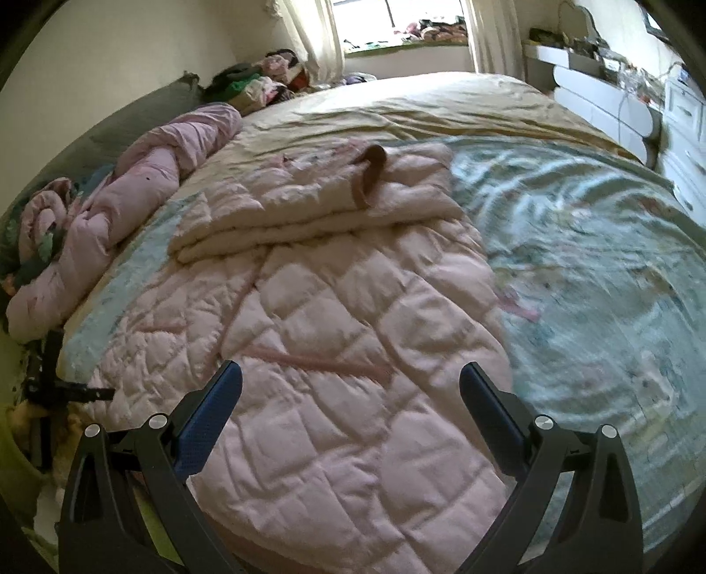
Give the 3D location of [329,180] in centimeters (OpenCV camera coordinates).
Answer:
(-2.7, -13.5, 31.5)

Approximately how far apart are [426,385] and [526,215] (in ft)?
0.88

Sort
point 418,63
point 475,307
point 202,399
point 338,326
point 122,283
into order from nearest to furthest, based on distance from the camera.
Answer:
point 202,399 < point 475,307 < point 338,326 < point 122,283 < point 418,63

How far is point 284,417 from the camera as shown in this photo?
187 mm

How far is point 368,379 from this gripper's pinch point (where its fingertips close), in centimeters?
7.6

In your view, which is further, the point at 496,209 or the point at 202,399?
the point at 496,209

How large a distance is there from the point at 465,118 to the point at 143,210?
1.07m

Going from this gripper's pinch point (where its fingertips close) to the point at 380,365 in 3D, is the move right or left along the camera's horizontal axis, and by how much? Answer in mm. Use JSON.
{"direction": "right", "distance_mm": 22}

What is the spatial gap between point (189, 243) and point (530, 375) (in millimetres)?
504

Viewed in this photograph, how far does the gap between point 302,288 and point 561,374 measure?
26.6 cm

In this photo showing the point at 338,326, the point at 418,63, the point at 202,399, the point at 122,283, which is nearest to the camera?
the point at 202,399

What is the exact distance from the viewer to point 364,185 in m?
0.33

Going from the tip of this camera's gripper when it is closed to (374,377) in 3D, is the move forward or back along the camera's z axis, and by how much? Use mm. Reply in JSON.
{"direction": "forward", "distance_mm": 69}

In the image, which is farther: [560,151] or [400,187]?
[560,151]

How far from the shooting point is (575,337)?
0.605ft

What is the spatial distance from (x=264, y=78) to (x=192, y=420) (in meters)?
2.30

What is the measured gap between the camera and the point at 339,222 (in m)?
0.32

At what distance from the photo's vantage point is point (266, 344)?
0.792 feet

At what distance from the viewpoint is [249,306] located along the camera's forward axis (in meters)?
0.28

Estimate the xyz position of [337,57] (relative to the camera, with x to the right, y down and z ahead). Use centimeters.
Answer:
(-12.9, -213.3, 180.2)

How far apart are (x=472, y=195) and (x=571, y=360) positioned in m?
0.27

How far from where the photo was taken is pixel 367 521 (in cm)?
12.5

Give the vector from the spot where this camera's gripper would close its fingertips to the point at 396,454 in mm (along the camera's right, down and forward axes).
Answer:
(29, 71, 23)

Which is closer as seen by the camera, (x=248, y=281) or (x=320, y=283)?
(x=320, y=283)

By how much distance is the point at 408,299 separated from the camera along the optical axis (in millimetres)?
233

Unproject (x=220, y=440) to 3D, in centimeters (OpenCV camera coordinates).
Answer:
(-10.8, 12.4, 17.9)

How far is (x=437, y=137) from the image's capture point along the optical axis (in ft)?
1.62
